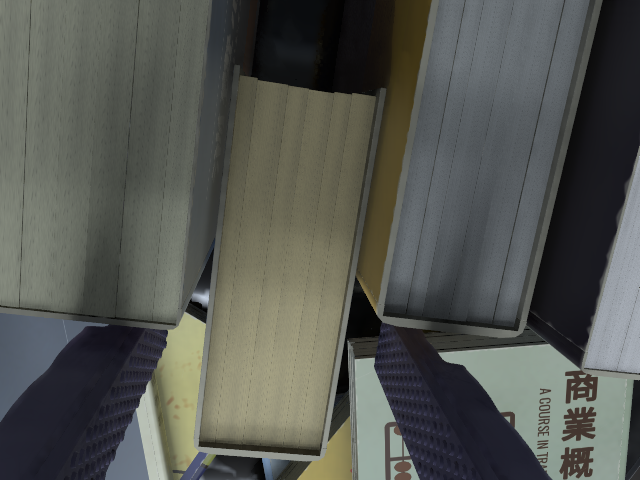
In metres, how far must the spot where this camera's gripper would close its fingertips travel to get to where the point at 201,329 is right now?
0.184

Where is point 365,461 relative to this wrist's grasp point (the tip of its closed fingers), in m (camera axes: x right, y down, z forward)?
(0.045, 0.107, 0.142)

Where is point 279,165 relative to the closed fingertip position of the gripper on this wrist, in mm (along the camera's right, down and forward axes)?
(3, -58, -18)

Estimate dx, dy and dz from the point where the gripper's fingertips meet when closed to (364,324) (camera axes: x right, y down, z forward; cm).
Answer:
(4.9, 3.0, 20.0)

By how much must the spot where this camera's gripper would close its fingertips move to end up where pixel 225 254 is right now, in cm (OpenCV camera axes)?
(-1.7, -2.8, -1.3)

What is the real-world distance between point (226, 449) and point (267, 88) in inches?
5.19

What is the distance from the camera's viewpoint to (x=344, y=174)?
7.49 inches

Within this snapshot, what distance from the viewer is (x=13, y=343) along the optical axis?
34.9 centimetres

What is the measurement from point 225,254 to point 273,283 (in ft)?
0.066

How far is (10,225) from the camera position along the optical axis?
131 mm

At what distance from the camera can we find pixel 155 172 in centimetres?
13.1

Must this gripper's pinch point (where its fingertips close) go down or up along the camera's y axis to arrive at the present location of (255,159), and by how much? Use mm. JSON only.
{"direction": "up", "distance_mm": 60}

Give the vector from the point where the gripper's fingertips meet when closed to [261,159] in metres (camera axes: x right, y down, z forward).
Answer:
(-0.003, -0.060, -0.019)

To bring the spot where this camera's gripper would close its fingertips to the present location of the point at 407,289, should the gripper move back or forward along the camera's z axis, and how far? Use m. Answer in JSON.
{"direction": "back", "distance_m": 0.042}

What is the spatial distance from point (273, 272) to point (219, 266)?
0.019m

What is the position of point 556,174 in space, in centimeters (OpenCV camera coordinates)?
(6.7, -1.9, 15.6)

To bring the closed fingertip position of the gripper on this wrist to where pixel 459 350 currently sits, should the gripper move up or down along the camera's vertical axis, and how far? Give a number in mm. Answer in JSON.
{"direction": "down", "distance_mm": 36}

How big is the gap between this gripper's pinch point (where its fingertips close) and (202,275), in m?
0.193

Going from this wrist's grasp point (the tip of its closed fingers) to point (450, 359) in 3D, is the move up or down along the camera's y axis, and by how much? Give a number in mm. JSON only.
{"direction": "down", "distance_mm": 41}

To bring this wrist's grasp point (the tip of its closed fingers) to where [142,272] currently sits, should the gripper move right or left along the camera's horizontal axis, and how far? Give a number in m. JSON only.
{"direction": "left", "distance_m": 0.028}
